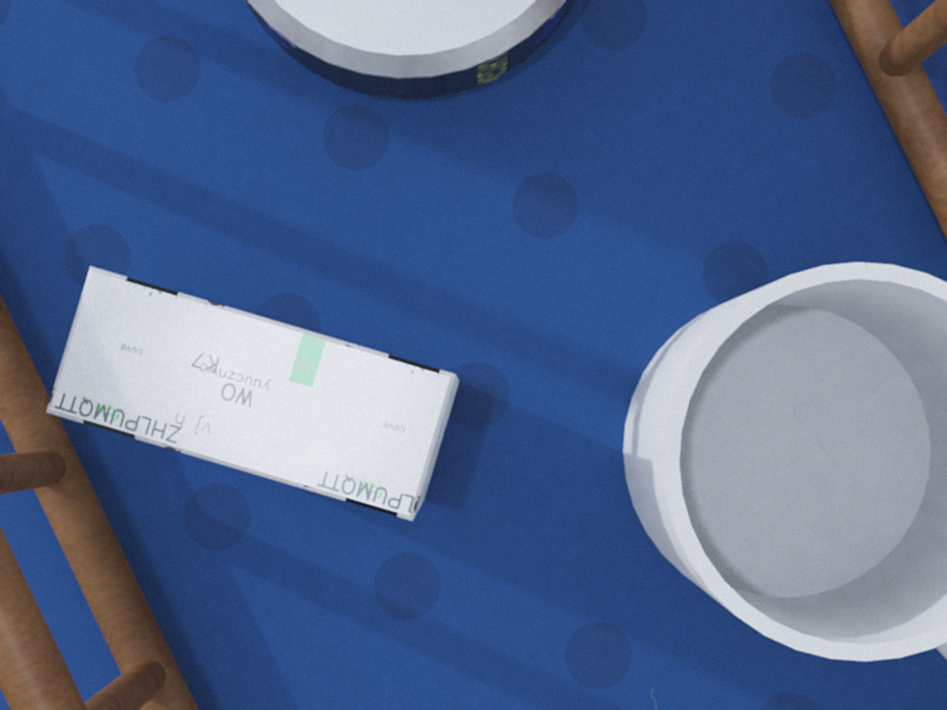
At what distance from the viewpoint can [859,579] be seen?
1.309 ft

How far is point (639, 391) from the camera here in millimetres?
395

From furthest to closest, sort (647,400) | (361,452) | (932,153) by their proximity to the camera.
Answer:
(932,153) → (647,400) → (361,452)

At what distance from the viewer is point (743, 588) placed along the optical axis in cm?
40.1

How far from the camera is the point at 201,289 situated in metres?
0.407

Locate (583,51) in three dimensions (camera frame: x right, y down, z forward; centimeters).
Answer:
(2.5, -7.0, 40.9)

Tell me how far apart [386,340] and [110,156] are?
0.076 metres

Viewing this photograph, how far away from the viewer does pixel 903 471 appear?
1.319 feet

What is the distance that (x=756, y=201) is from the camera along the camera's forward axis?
0.408m

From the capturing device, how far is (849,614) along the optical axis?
1.190 feet

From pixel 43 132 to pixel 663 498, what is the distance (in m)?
0.174

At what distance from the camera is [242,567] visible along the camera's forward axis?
0.405 meters

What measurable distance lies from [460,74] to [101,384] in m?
0.108

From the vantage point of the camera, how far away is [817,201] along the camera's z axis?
40.8cm

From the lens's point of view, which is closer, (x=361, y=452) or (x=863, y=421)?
(x=361, y=452)

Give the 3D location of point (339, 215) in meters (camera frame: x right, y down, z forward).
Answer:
(-0.031, -0.032, 0.408)

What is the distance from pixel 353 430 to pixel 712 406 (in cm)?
10.7

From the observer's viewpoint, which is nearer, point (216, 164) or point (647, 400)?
point (647, 400)

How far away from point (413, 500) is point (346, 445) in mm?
16

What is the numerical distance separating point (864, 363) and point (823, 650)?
10.0 cm

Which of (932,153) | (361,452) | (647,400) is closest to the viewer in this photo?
(361,452)

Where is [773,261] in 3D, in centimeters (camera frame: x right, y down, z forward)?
(6.8, -2.1, 40.8)

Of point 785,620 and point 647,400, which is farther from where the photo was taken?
point 647,400
